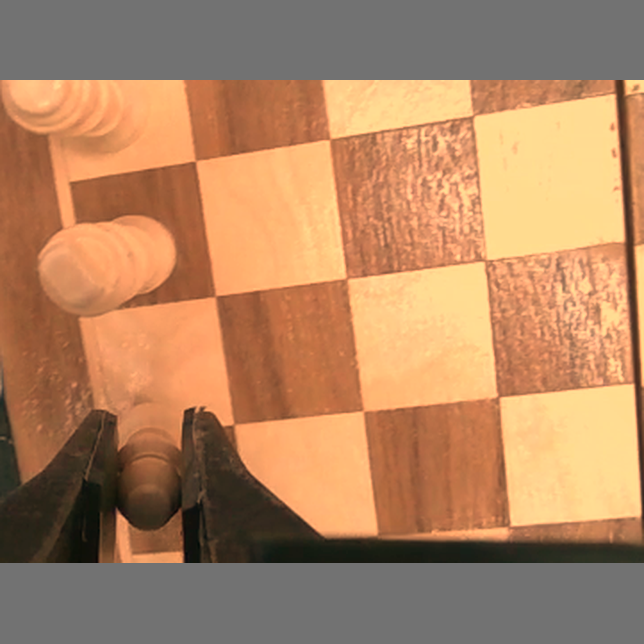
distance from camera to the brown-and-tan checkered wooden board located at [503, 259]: 175 mm
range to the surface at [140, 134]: 169 mm
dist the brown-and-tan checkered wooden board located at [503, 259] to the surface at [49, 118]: 100 mm
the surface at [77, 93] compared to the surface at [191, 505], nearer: The surface at [191, 505]
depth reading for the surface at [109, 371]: 178 mm
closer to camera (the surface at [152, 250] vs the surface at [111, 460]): The surface at [111, 460]
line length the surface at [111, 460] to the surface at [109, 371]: 62 mm
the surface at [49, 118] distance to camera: 125 mm
